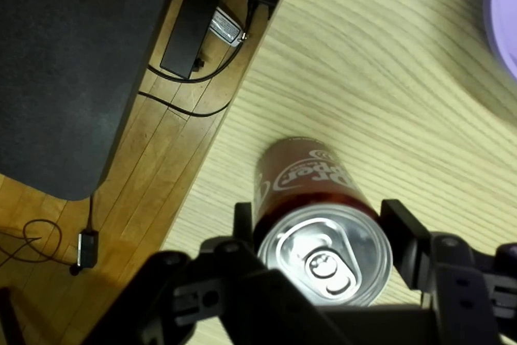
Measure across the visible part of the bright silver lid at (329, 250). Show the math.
Physical size ~ 5.1 cm
Endpoints: (285, 215), (381, 292)
Size in the image = sqrt((381 - 285)**2 + (292 - 215)**2) = 123 px
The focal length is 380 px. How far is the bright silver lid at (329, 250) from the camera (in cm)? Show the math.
Distance from the camera = focal length * physical size / size in the image = 380 * 5.1 / 123 = 15.8 cm
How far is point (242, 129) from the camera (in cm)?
23.6
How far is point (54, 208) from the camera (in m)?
1.075
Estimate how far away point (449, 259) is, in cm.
11.0
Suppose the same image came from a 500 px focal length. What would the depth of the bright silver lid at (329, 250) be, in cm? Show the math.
Distance from the camera = focal length * physical size / size in the image = 500 * 5.1 / 123 = 20.7 cm
